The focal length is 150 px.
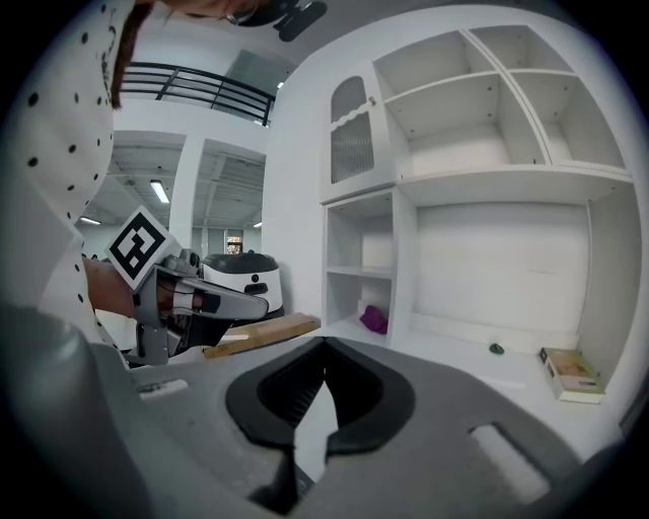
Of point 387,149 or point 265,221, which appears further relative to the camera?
point 265,221

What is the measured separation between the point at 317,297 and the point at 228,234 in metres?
5.761

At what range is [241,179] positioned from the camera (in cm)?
252.0

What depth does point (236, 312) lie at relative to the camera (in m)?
0.147

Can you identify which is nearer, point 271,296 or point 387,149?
point 387,149

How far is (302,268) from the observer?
108.6cm

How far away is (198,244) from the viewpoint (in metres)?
4.767

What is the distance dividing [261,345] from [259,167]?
262.3cm

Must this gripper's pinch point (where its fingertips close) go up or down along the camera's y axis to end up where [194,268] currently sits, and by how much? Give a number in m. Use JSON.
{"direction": "up", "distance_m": 0.041}

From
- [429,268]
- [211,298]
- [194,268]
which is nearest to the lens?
[211,298]

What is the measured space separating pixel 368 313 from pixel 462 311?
0.366 meters

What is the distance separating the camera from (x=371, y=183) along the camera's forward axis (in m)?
0.407

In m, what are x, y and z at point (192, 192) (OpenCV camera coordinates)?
(-1.344, -0.666, 1.158)

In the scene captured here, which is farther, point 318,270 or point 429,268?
point 318,270

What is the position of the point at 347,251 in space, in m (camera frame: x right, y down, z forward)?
(0.085, -0.030, 0.652)

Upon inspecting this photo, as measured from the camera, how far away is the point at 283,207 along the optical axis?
1.296 metres

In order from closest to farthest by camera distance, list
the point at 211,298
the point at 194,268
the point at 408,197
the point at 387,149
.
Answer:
the point at 211,298, the point at 194,268, the point at 387,149, the point at 408,197

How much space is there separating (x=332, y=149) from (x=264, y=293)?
0.907 meters

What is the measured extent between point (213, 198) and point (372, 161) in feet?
13.446

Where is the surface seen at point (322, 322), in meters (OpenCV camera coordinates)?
(-0.018, 0.258, 0.592)

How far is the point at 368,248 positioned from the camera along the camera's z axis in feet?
2.334

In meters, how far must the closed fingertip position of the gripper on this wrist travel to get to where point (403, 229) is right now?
0.390

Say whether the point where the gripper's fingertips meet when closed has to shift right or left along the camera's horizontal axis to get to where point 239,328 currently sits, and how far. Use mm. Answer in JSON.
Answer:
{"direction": "left", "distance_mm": 442}

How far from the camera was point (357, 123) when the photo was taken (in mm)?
429

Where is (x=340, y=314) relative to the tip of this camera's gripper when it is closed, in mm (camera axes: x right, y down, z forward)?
(62, 189, 534)

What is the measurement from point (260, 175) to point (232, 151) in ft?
3.192

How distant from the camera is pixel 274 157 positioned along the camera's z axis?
1505mm
